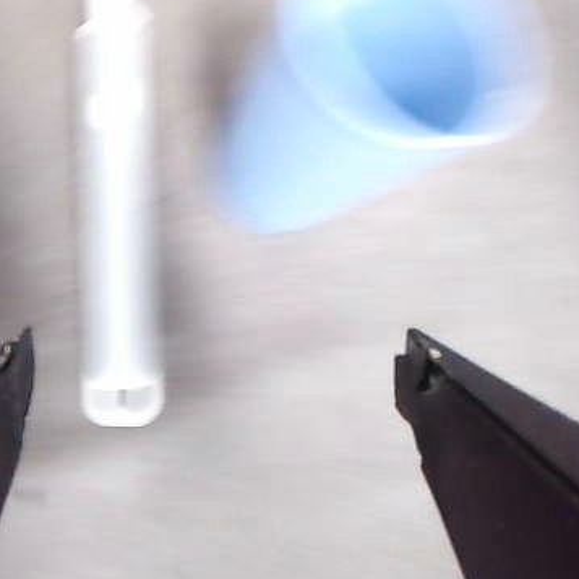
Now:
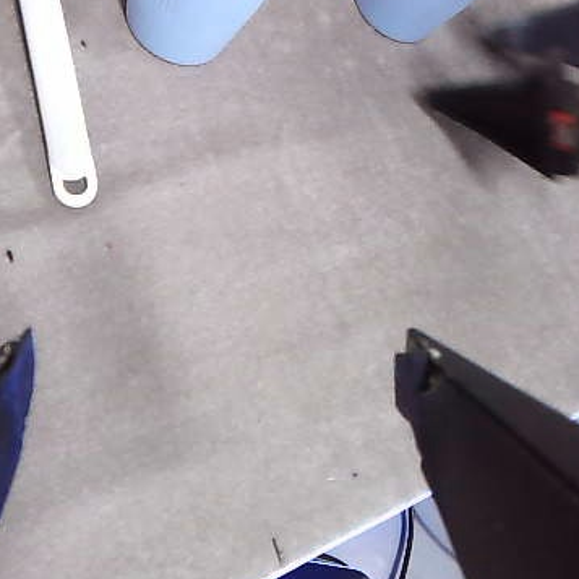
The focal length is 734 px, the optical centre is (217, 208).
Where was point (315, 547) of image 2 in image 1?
out of view
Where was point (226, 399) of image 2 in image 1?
out of view
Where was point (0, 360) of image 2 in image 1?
on the gripper
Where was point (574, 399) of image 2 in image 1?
out of view
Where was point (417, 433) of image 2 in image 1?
on the gripper
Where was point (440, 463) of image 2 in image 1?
on the gripper
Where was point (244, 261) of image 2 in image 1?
[322, 506]
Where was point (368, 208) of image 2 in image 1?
hidden
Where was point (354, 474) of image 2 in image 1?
out of view
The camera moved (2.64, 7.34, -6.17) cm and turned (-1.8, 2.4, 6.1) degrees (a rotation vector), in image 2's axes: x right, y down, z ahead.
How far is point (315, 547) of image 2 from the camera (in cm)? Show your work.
Same point in image 1: out of view, so can't triangulate
Depth by eye ≈ 29.9 cm
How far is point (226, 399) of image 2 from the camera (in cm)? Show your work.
Same point in image 1: out of view, so can't triangulate
Depth by eye ≈ 31.1 cm
